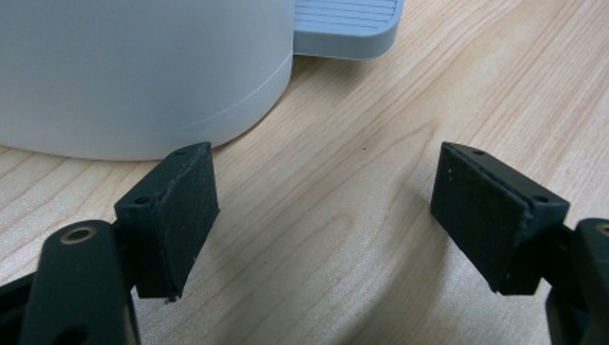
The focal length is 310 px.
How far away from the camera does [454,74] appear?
0.426 ft

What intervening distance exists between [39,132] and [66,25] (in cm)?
4.8

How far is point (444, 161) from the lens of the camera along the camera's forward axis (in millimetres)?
86

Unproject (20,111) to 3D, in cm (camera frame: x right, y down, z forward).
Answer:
(-7.6, -1.6, 8.3)

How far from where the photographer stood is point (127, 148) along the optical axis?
9.8 centimetres

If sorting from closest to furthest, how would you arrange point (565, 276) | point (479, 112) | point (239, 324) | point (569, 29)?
point (565, 276) < point (239, 324) < point (479, 112) < point (569, 29)

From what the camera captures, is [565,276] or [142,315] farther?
[142,315]

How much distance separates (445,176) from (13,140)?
0.438 feet

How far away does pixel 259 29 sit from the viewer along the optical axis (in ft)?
0.267

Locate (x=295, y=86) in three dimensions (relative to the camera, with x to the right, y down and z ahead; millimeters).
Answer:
(-4, -35, 126)

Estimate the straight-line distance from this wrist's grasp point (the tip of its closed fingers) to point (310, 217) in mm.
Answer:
20

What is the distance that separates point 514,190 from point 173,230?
0.075 m

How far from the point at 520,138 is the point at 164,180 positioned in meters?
0.123

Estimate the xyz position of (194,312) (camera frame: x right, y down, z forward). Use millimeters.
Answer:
(-32, 41, 90)

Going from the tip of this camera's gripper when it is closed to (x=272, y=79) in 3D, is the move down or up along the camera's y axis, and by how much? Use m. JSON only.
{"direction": "up", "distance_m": 0.025}

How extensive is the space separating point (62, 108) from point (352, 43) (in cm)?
8.4

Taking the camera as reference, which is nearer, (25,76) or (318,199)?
(25,76)

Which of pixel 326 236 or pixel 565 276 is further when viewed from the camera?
pixel 326 236

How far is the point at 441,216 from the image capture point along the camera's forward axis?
0.317 ft

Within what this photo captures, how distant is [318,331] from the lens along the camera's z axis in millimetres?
88

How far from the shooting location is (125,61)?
0.228 ft

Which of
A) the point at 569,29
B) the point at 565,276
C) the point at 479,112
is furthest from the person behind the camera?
the point at 569,29

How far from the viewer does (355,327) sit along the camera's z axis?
0.089m

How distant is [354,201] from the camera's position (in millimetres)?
105

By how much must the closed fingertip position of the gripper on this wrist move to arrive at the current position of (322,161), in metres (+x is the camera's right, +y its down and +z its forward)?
(0.002, 0.001, 0.004)

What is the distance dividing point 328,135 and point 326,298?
5.6cm

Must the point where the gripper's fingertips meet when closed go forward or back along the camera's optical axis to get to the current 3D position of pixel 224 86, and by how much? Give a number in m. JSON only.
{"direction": "back", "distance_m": 0.020}
